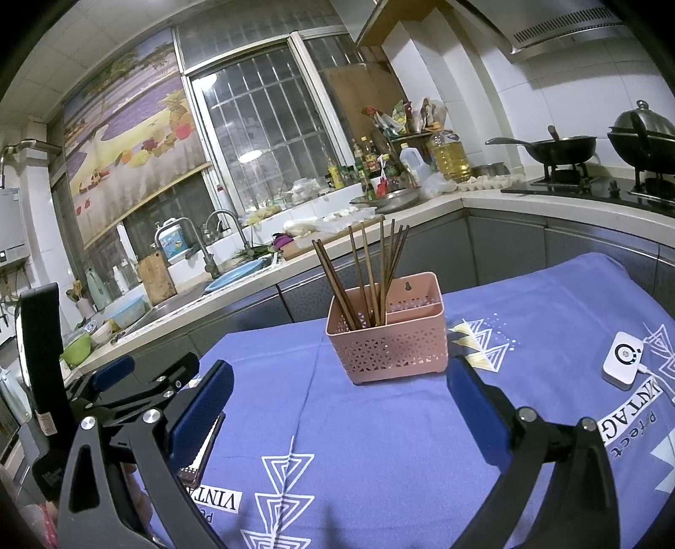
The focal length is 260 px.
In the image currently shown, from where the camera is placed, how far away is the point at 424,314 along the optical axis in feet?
1.152

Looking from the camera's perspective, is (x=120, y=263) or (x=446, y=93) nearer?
(x=446, y=93)

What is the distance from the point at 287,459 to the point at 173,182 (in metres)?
1.423

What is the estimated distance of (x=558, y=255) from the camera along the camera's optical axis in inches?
20.64

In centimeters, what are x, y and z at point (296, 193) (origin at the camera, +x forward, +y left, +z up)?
(124.3, 21.9, 48.8)

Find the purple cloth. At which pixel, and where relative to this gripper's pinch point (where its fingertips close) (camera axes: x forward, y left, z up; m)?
(380, 422), offset (0.176, -0.052, -0.138)

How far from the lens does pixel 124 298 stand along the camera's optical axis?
1.161 meters

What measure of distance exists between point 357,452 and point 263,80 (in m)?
1.849

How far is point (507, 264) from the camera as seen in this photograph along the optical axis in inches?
30.10

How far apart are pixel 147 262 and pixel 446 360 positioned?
146.4 centimetres

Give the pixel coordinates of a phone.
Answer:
(201,458)

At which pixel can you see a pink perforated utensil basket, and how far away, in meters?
[390, 340], 0.331 meters

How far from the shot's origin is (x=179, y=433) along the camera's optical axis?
63mm

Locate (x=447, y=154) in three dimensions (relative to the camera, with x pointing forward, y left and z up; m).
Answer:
(0.978, -0.480, 0.602)

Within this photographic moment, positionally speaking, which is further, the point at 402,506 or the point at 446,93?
the point at 446,93

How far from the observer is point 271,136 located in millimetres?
1332

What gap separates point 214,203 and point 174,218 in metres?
0.267

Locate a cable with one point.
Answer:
(643, 369)

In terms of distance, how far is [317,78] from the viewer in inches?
44.08

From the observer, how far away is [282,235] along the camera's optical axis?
3.810 feet
